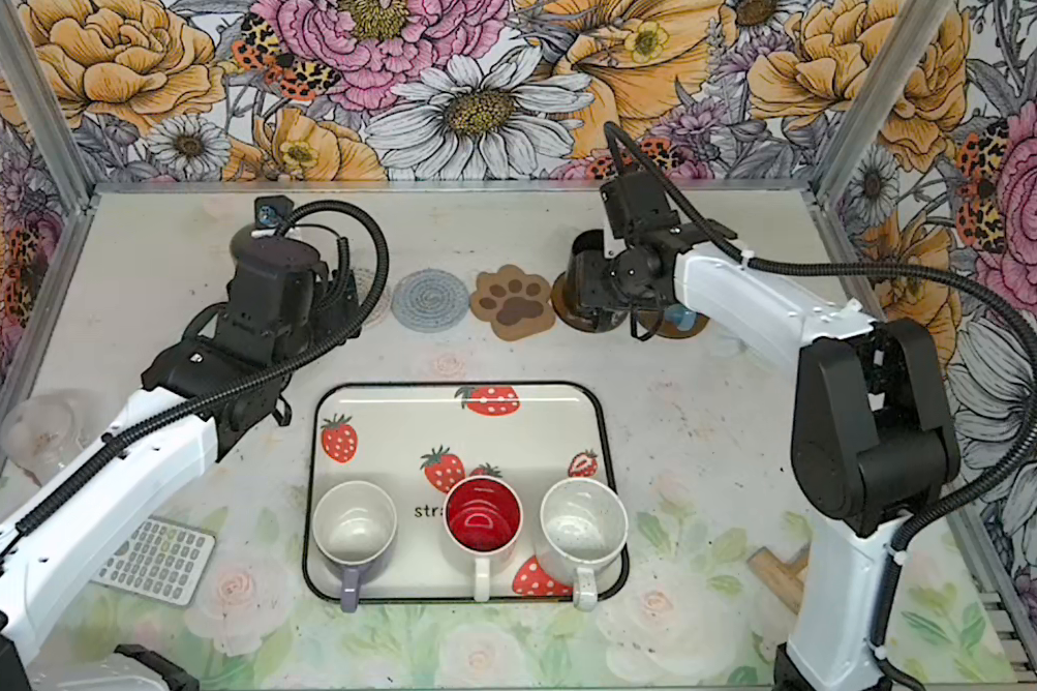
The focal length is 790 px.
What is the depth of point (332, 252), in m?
1.161
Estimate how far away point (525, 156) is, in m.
1.257
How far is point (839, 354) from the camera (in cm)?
53.7
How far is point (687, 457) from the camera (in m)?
0.954
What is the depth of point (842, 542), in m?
0.570
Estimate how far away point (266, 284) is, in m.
0.595
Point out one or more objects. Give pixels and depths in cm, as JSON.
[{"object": "white mug purple handle", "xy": [356, 521], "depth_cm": 87.9}, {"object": "cork paw print coaster", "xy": [518, 304], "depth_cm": 109.8}, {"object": "scratched brown round wooden coaster", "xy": [559, 299], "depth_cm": 108.5}, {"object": "grey woven round coaster", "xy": [430, 299], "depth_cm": 110.2}, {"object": "grey metal mug", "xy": [248, 245], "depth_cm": 102.8}, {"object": "white strawberry print tray", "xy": [417, 440], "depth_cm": 95.7}]
